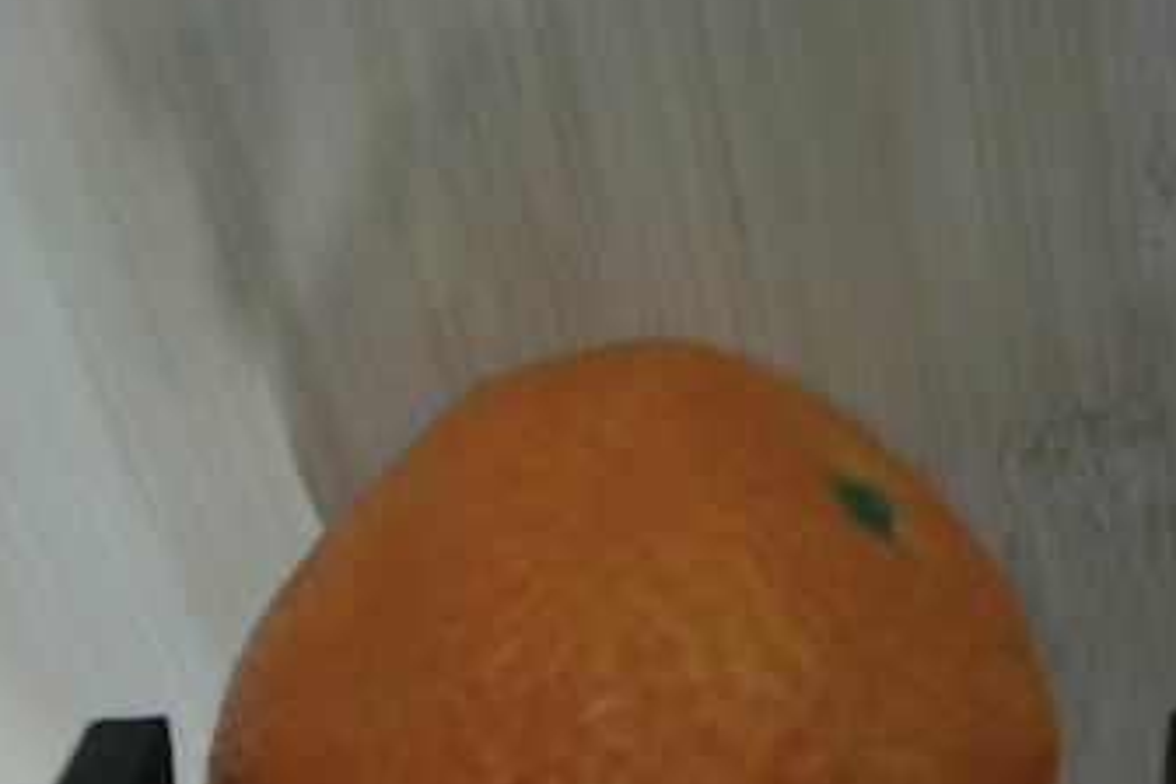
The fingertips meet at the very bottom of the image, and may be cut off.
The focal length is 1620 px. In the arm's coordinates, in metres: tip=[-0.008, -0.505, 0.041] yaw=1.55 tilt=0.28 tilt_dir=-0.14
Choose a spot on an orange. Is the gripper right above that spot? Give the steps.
Orange: at (649, 701)
Where the gripper would land: (647, 582)
Offset right in the image ≈ -0.002 m
Offset up in the image ≈ 0.032 m (measured in the arm's xy plane; from this camera angle, the point appears below the landing spot)
Image right, in the arm's axes = (cos(yaw), sin(yaw)) = (cos(1.55), sin(1.55)) = (0.021, 1.000)
Image up, in the arm's axes = (-sin(yaw), cos(yaw)) = (-1.000, 0.021)
Move = offset right * image right + offset up * image up = -0.002 * (0.021, 1.000) + 0.032 * (-1.000, 0.021) = (-0.032, -0.001) m
Target = tip + move = (-0.008, -0.505) + (-0.032, -0.001) = (-0.040, -0.506) m
Distance to move = sqrt((-0.032)^2 + (-0.001)^2) = 0.032 m
Lined up (within 0.02 m)? 0.032 >= 0.02, so no
